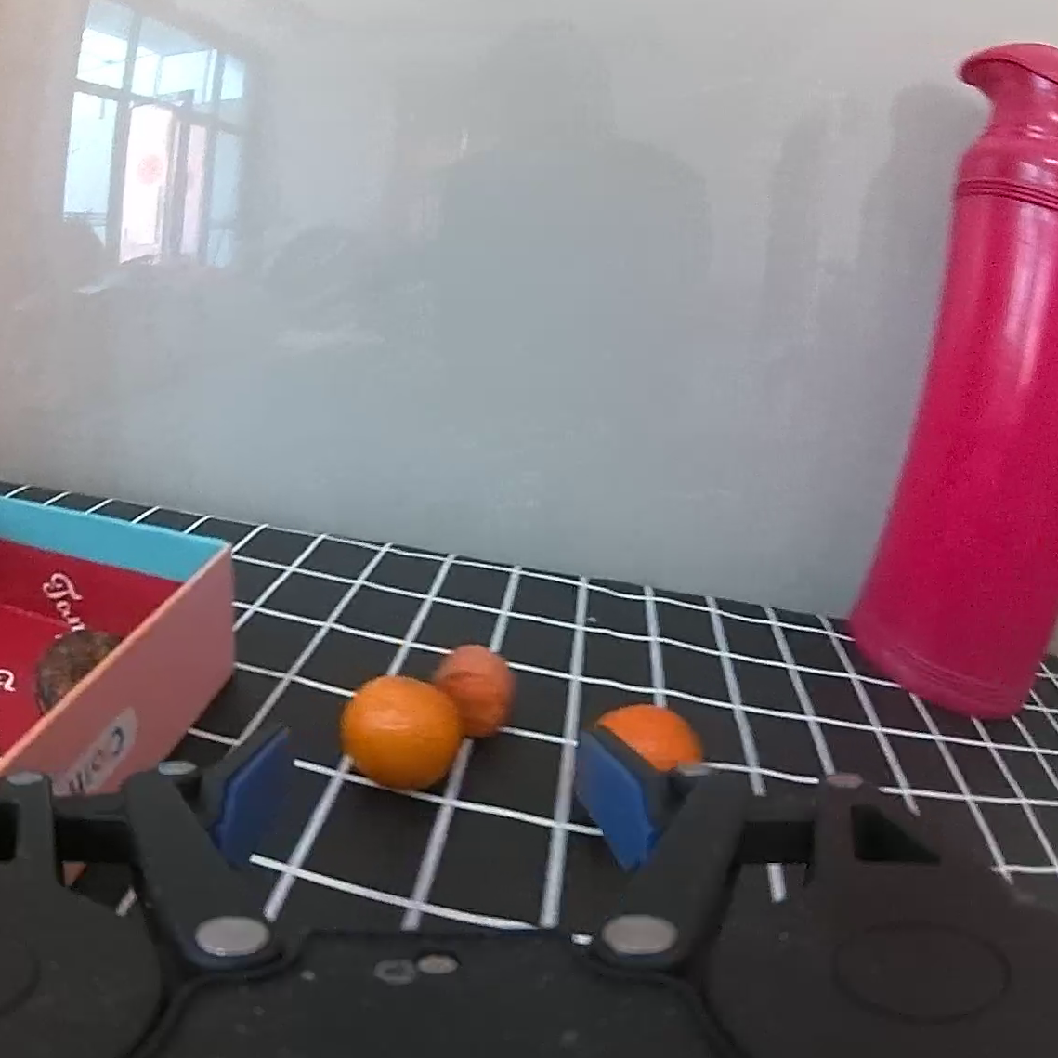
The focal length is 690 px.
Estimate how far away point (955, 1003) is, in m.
0.039
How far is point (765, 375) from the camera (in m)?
0.369
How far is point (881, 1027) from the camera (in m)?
0.039
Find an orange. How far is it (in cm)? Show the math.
Location: (400, 728)
Endpoints: (341, 715), (458, 749)
Span in pixels = √((458 − 341)² + (749 − 715)²) = 122 px
Actual span ≈ 4.0 cm
Distance = focal length × actual span / span in pixels = 690 × 4.0 / 122 = 22.6 cm
